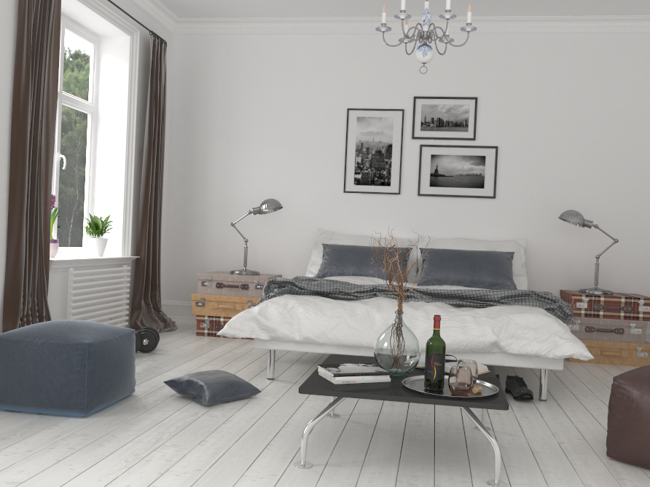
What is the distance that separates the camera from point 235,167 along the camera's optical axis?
642 cm

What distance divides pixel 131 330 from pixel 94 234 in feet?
7.25

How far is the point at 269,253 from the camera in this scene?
637 cm

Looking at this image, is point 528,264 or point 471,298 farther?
point 528,264

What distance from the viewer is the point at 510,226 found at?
5.98 metres

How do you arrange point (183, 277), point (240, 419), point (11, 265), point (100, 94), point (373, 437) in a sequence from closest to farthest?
point (373, 437)
point (240, 419)
point (11, 265)
point (100, 94)
point (183, 277)

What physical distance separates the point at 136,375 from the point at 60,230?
1.90 meters

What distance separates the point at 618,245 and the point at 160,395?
4.29 meters

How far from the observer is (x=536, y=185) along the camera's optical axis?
5935mm

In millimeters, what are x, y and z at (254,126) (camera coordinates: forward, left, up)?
(6391, 691, 1155)

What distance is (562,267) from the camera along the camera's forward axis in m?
5.90

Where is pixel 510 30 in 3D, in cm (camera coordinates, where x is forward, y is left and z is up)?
(596, -172, 198)

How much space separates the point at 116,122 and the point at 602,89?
4379 mm

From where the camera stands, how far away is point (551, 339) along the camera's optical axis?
3.63 metres

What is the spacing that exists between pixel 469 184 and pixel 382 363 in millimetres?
3548

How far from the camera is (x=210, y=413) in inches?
129

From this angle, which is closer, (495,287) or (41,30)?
(41,30)

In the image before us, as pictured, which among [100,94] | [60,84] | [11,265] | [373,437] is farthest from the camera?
[100,94]

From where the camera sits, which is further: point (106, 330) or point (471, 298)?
point (471, 298)

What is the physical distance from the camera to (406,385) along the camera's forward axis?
8.78 feet

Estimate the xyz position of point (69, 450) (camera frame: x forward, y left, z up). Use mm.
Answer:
(2654, 1041, -844)

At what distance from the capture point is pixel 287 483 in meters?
2.38

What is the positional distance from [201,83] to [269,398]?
389cm
